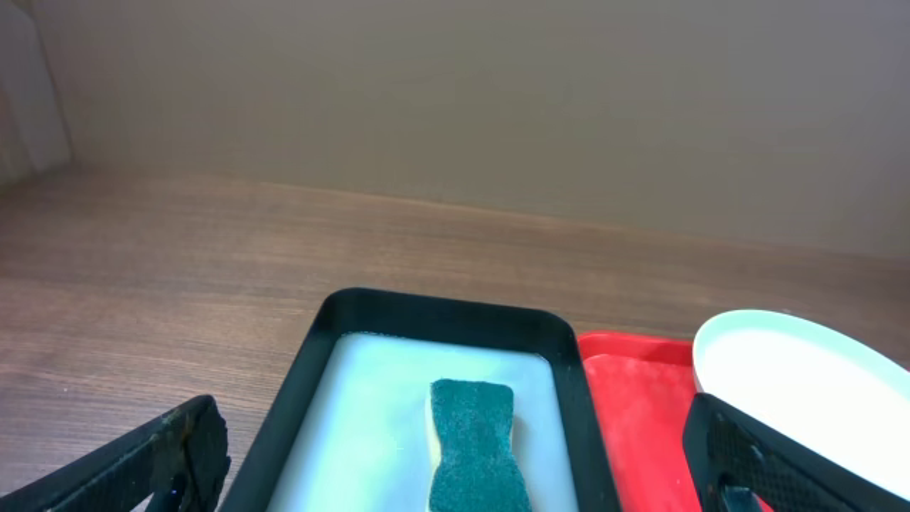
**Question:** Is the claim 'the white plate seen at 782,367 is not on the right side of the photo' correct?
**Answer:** No

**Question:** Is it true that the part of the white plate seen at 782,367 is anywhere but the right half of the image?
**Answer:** No

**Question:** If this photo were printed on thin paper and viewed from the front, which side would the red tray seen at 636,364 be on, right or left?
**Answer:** Right

